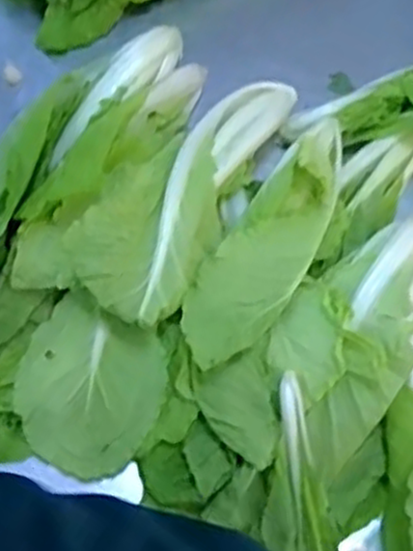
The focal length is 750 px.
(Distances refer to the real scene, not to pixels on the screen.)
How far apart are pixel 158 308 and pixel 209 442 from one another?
0.308 feet

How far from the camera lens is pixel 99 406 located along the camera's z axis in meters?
0.502

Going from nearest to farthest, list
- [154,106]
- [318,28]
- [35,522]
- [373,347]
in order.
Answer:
[35,522], [373,347], [154,106], [318,28]

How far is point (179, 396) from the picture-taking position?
1.645ft

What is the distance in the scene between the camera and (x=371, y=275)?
1.687 feet

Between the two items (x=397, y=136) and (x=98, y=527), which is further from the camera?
(x=397, y=136)

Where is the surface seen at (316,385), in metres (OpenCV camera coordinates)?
(0.069, 0.071, 0.487)

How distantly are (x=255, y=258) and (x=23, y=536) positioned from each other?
0.267 m

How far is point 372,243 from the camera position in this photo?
1.778 ft

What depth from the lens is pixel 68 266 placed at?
1.661 ft

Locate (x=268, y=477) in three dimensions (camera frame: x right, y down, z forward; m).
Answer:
(0.039, 0.128, 0.479)

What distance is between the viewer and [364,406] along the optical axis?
1.602ft

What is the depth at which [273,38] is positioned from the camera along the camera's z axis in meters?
0.668

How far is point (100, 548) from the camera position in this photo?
11.97 inches

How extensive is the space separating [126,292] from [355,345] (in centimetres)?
15.2

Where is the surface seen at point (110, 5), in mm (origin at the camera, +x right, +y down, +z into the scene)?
(-80, -225, 621)

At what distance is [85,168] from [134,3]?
204mm

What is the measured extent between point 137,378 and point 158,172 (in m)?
0.146

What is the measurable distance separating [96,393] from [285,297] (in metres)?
0.142

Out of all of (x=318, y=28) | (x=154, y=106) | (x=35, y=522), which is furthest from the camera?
(x=318, y=28)

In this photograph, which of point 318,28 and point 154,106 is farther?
point 318,28

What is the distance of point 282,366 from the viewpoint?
0.492 meters

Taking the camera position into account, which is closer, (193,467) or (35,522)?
(35,522)
